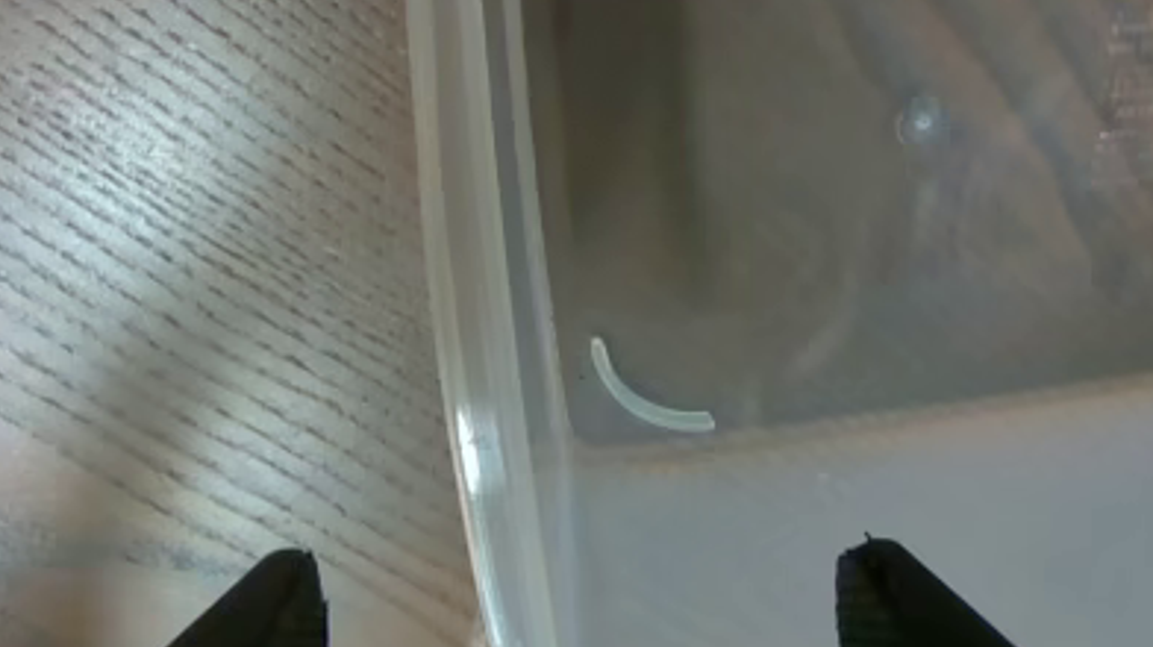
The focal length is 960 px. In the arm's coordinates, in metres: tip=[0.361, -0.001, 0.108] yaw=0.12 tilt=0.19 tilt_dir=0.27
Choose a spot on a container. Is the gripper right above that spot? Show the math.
Container: pixel (989, 42)
Going straight down, the gripper lands at: (515, 178)
Error right in the picture ≈ 0.103 m
Error up in the picture ≈ 0.027 m
Picture right, in the arm's axes = (cos(yaw), sin(yaw)) = (cos(0.12), sin(0.12)) = (0.993, 0.120)
Picture up, in the arm's axes = (-sin(yaw), cos(yaw)) = (-0.120, 0.993)
Move = error right × picture right + error up × picture up = 0.103 × (0.993, 0.120) + 0.027 × (-0.120, 0.993) = (0.099, 0.039) m
New position = tip + move = (0.361, -0.001) + (0.099, 0.039) = (0.460, 0.038) m
Distance to move = √(0.099² + 0.039²) = 0.106 m
Lined up (within 0.02 m)? 0.106 ≥ 0.02, so no
